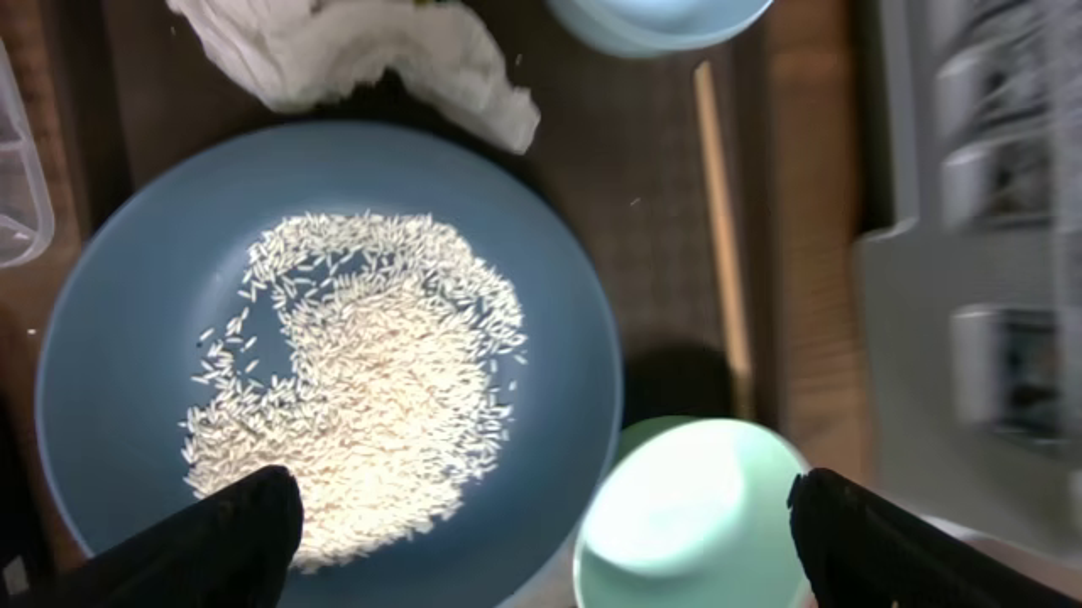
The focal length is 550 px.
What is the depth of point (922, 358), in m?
0.275
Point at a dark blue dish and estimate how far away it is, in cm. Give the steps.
Position in the image: (137, 321)
Edge pixels: (41, 364), (619, 364)
Apparent size = 619 - 41 = 578 px
Physical size: about 19.8 cm
Depth = focal length * physical size / apparent size = 550 * 19.8 / 578 = 18.8 cm
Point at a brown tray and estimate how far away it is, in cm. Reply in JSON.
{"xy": [678, 220], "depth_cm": 27.4}
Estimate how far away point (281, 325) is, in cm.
23.1
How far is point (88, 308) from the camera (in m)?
0.184
